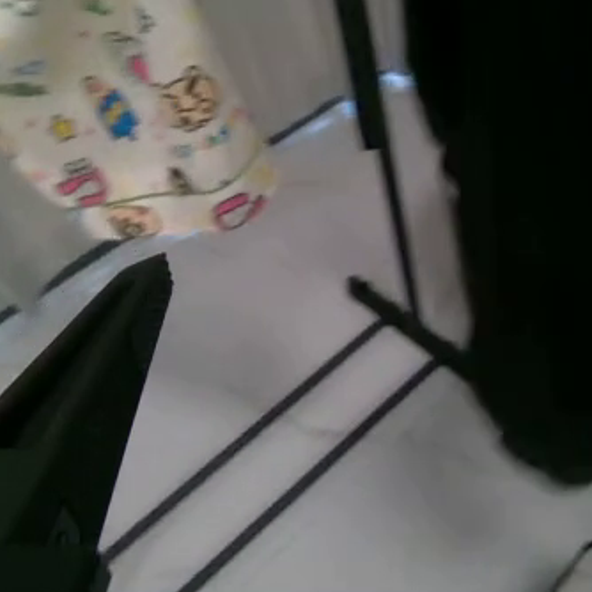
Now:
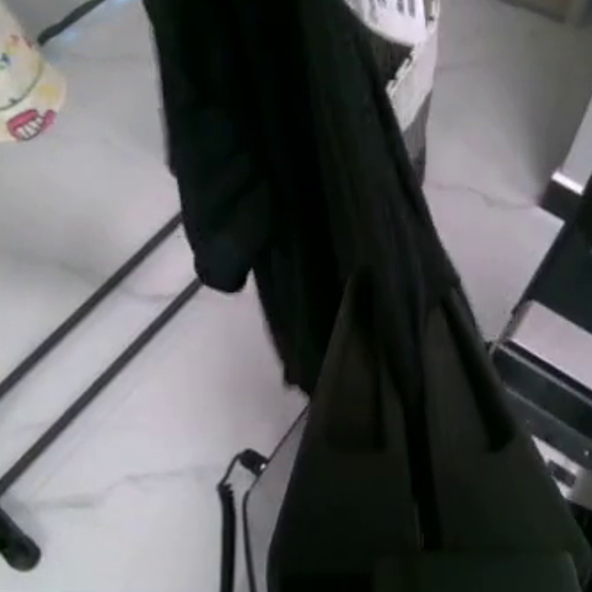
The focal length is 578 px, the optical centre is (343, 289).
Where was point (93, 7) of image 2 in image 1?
[284, 137]
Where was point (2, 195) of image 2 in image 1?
[179, 310]
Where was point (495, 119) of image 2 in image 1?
out of view
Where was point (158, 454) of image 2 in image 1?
out of view
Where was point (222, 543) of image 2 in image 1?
out of view
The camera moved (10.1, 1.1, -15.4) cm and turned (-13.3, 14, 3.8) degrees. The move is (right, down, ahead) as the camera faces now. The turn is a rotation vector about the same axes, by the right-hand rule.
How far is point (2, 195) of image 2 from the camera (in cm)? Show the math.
Match in image 1: (179, 310)
Lens distortion: small
Without the rotation = (179, 310) rotated by (13.3, -14, -3.8) degrees = (4, 186)
Disparity in y = 186 - 195 = -9 px, too small to triangulate
Depth ≈ 127.4 cm
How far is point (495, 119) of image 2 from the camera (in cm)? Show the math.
Match in image 1: out of view, so can't triangulate
Depth ≈ 133.5 cm
